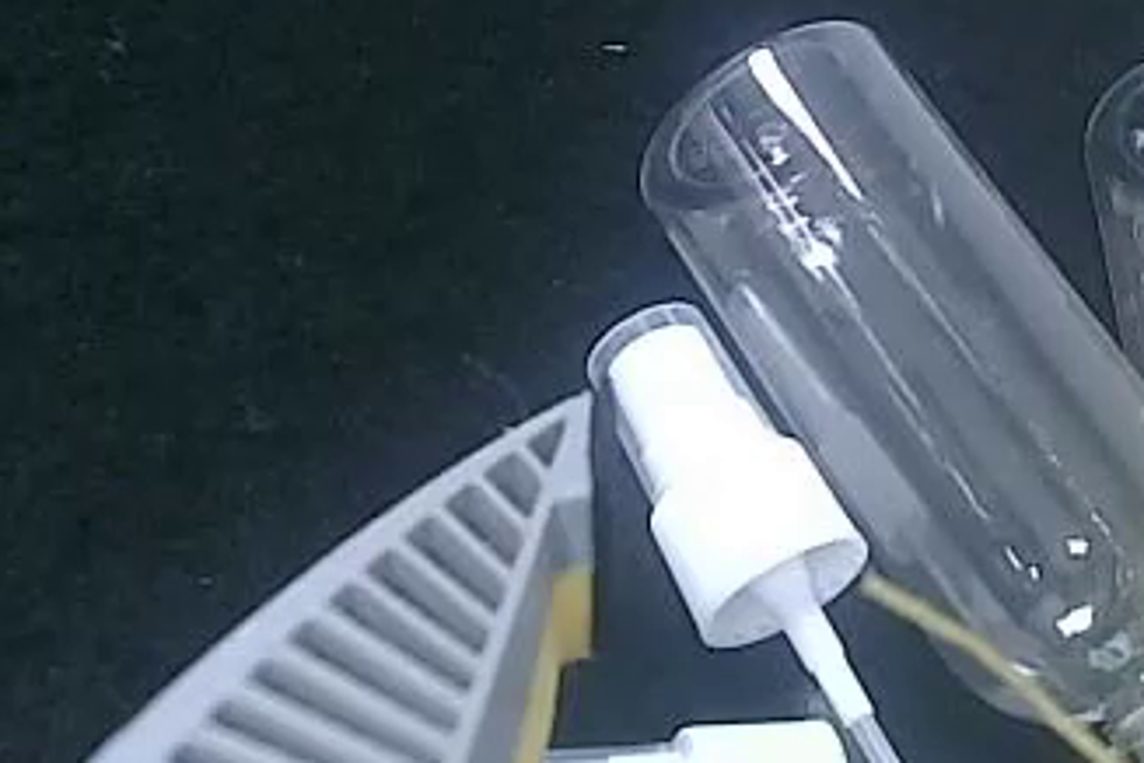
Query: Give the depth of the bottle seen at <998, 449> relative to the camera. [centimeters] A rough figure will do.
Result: 19 cm.
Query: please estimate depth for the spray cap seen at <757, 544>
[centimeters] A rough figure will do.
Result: 19 cm.
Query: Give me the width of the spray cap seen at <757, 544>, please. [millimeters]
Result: 18 mm.
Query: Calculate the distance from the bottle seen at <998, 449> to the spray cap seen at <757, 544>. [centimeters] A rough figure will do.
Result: 3 cm.
